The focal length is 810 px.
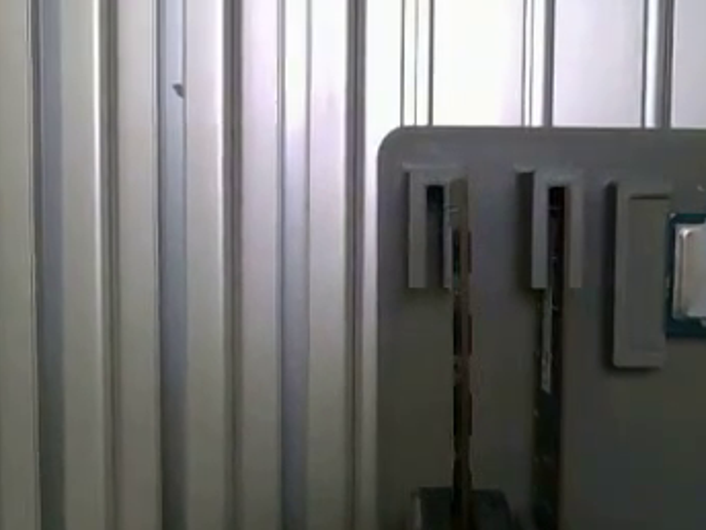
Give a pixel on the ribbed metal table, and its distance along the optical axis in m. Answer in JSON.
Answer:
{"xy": [54, 278], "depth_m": 0.268}

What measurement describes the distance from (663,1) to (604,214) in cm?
7.4

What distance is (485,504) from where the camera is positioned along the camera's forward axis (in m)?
0.153

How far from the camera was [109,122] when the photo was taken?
0.869 feet

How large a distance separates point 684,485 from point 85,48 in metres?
0.240

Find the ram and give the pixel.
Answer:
(460, 346)

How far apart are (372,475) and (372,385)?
0.099ft

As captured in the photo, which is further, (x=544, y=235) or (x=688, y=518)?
(x=688, y=518)

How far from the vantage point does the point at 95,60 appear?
263 mm

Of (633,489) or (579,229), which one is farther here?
(633,489)

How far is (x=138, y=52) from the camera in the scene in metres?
0.263

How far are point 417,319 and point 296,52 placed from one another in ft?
0.308

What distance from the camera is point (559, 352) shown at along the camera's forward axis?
0.827 feet

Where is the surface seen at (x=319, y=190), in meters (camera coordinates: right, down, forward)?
(-0.011, -0.024, 0.263)

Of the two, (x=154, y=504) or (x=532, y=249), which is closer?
(x=532, y=249)

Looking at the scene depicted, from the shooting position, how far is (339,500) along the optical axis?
0.269 meters

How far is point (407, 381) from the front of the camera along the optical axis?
261 mm

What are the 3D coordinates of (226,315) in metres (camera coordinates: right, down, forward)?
(-0.041, 0.016, 0.267)

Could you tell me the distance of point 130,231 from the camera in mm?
266
